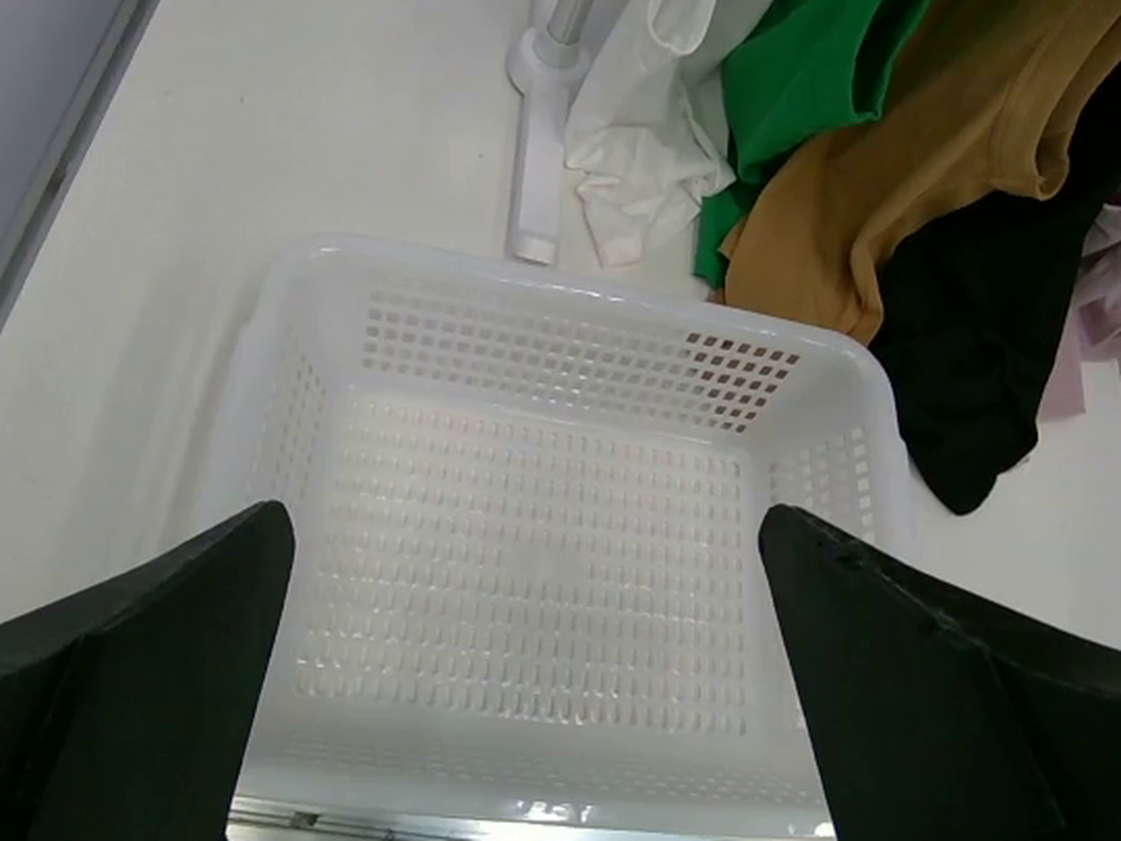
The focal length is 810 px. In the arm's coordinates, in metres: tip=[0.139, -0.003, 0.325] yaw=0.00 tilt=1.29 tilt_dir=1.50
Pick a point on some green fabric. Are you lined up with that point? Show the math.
Green fabric: pixel (811, 71)
Going straight down, the gripper lands at: (398, 683)
Gap right in the picture ~ 0.197 m
Gap up in the picture ~ 0.329 m
Picture right, in the arm's axes = (cos(yaw), sin(yaw)) = (cos(0.00), sin(0.00)) = (1.000, 0.000)
Picture up, in the arm's axes = (-sin(yaw), cos(yaw)) = (0.000, 1.000)
Move = gap right * picture right + gap up * picture up = 0.197 * (1.000, 0.000) + 0.329 * (0.000, 1.000) = (0.197, 0.329) m
Target = tip + move = (0.139, -0.003) + (0.197, 0.329) = (0.336, 0.326) m
Distance to move = sqrt(0.197**2 + 0.329**2) = 0.383 m
Lined up (within 0.02 m)? 0.383 >= 0.02, so no
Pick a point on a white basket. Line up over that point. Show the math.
White basket: pixel (525, 465)
Going straight down, the gripper lands at: (398, 683)
Gap right in the picture ~ 0.067 m
Gap up in the picture ~ 0.131 m
Picture right, in the arm's axes = (cos(yaw), sin(yaw)) = (cos(0.00), sin(0.00)) = (1.000, 0.000)
Picture up, in the arm's axes = (-sin(yaw), cos(yaw)) = (0.000, 1.000)
Move = gap right * picture right + gap up * picture up = 0.067 * (1.000, 0.000) + 0.131 * (0.000, 1.000) = (0.067, 0.131) m
Target = tip + move = (0.139, -0.003) + (0.067, 0.131) = (0.206, 0.128) m
Distance to move = sqrt(0.067**2 + 0.131**2) = 0.147 m
Lined up before moving (within 0.02 m)? 0.147 >= 0.02, so no
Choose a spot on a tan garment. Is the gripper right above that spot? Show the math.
Tan garment: pixel (1022, 34)
Going straight down, the gripper lands at: (398, 683)
Gap right in the picture ~ 0.280 m
Gap up in the picture ~ 0.311 m
Picture right, in the arm's axes = (cos(yaw), sin(yaw)) = (cos(0.00), sin(0.00)) = (1.000, 0.000)
Picture up, in the arm's axes = (-sin(yaw), cos(yaw)) = (0.000, 1.000)
Move = gap right * picture right + gap up * picture up = 0.280 * (1.000, 0.000) + 0.311 * (0.000, 1.000) = (0.280, 0.311) m
Target = tip + move = (0.139, -0.003) + (0.280, 0.311) = (0.419, 0.308) m
Distance to move = sqrt(0.280**2 + 0.311**2) = 0.418 m
Lined up (within 0.02 m)? 0.418 >= 0.02, so no
